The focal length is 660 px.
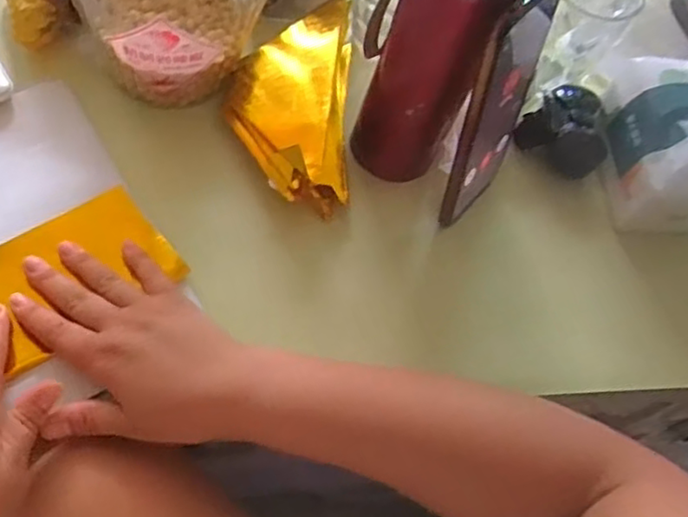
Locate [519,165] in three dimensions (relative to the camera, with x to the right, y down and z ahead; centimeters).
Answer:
(13.6, -7.2, 56.9)

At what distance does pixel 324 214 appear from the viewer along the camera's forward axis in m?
0.499

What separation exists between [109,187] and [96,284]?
89mm

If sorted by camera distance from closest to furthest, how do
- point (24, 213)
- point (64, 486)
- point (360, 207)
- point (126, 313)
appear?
1. point (64, 486)
2. point (126, 313)
3. point (24, 213)
4. point (360, 207)

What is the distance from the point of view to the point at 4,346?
14.50 inches

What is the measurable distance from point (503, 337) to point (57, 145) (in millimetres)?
351

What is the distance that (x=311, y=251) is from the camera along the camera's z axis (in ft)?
1.590

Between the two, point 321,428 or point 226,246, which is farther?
point 226,246

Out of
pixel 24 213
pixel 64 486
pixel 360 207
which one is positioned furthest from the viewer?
pixel 360 207

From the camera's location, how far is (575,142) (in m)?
0.578

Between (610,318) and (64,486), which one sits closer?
(64,486)

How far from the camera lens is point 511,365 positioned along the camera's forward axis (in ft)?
1.565

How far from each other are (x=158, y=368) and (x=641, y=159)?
1.311ft

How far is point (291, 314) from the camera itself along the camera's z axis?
462 millimetres

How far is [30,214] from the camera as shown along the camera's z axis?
1.445 feet

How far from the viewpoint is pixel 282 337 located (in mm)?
454

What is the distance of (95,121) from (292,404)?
0.938 feet

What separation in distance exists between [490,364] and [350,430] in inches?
5.66

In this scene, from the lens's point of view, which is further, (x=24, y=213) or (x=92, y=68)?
(x=92, y=68)

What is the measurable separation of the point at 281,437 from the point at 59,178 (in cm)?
24.9

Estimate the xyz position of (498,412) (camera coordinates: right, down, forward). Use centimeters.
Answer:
(8.0, 8.4, 36.1)

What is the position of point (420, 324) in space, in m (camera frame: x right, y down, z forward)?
(0.051, 0.049, 0.474)

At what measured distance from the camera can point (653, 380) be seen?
495 mm
